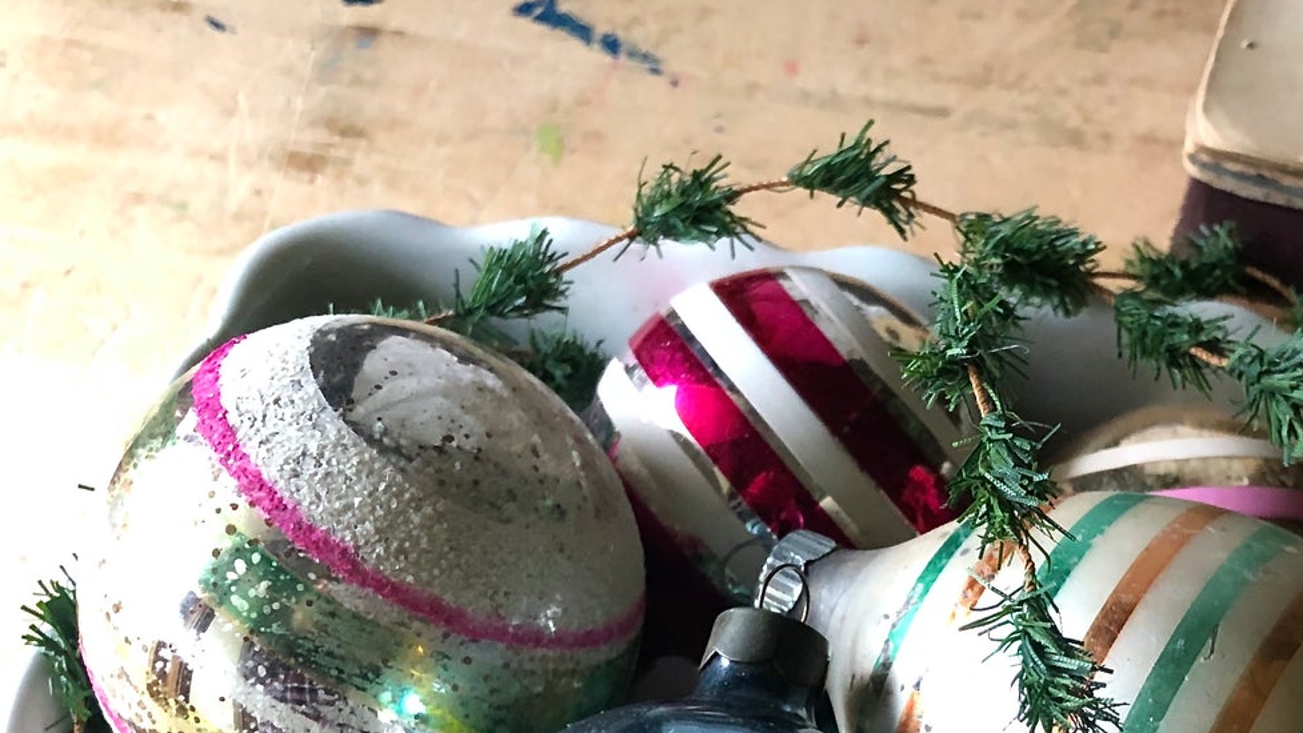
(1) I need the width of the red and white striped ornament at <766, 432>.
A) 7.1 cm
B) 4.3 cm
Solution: B
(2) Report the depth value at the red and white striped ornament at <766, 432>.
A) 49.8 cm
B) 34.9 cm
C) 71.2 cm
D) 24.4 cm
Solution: B
